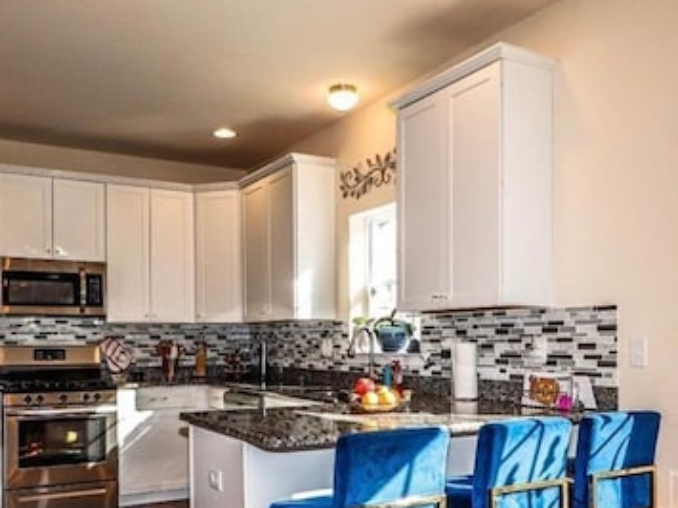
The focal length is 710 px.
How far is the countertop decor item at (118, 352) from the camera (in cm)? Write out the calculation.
Edges: (116, 335), (116, 374)
Physical span ≈ 31.7 cm
Span in pixels = 374 − 335 = 39 px
Distance from the camera = focal length × physical span / span in pixels = 710 × 31.7 / 39 = 577.1 cm
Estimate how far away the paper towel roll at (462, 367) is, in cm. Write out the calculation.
Edges: (464, 341), (464, 401)
Physical span ≈ 30.9 cm
Span in pixels = 401 − 341 = 60 px
Distance from the camera = focal length × physical span / span in pixels = 710 × 30.9 / 60 = 365.6 cm
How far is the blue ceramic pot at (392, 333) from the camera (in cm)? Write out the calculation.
Edges: (373, 332), (412, 332)
Physical span ≈ 23.4 cm
Span in pixels = 412 − 373 = 39 px
Distance from the camera = focal length × physical span / span in pixels = 710 × 23.4 / 39 = 426.0 cm
